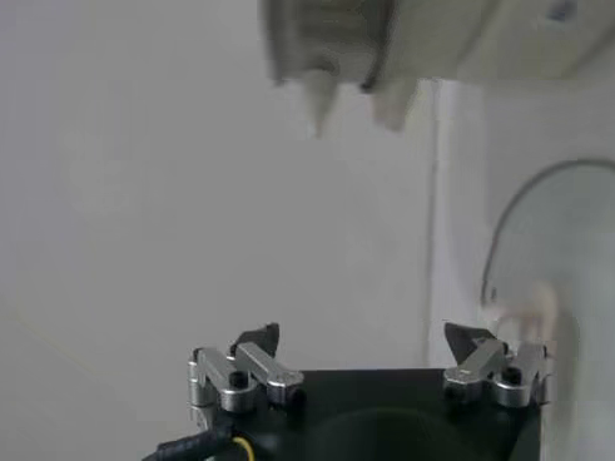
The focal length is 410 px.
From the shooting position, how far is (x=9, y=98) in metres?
0.604

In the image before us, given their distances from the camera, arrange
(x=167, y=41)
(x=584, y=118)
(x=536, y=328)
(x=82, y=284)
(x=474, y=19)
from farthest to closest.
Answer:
(x=82, y=284) → (x=167, y=41) → (x=536, y=328) → (x=584, y=118) → (x=474, y=19)

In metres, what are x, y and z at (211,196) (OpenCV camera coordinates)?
(-0.139, -0.050, 0.616)

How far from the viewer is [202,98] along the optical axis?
59.7cm

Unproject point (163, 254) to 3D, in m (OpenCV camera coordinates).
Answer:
(-0.212, 0.036, 0.629)

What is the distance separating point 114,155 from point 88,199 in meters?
0.075

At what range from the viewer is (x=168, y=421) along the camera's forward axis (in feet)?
2.180

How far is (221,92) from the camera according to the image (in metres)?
0.596

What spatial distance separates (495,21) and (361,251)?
43.0cm

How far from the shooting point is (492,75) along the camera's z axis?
0.275m

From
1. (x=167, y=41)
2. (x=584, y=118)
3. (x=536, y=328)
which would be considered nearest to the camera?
(x=584, y=118)

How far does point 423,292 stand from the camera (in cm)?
63.6

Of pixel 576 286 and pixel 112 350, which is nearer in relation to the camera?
pixel 576 286

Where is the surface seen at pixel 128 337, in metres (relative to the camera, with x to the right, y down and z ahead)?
(-0.271, 0.163, 0.646)

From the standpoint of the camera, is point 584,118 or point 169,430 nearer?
point 584,118

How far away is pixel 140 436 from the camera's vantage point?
66.8 cm

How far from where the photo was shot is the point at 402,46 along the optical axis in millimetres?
241

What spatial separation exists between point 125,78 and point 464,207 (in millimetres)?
492

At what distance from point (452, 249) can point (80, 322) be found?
55.6 cm

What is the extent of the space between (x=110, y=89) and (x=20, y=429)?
53.7cm

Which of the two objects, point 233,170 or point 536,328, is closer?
point 536,328

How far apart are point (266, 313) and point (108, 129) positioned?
1.146 feet

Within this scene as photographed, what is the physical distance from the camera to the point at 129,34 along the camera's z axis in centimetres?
58.6
